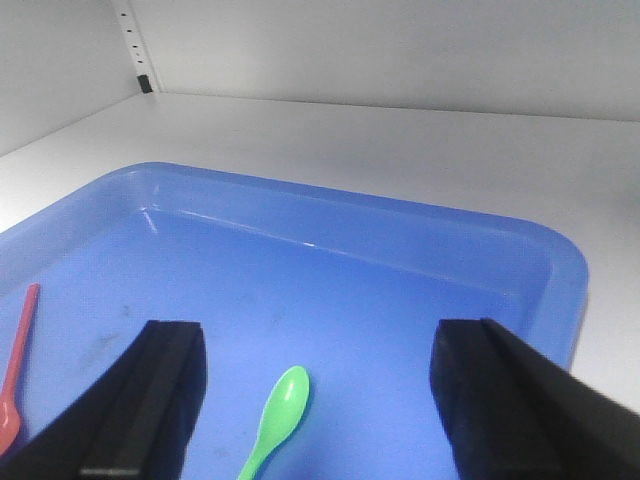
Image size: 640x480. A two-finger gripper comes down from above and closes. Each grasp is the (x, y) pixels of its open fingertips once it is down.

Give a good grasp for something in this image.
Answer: [[249, 395], [330, 423]]

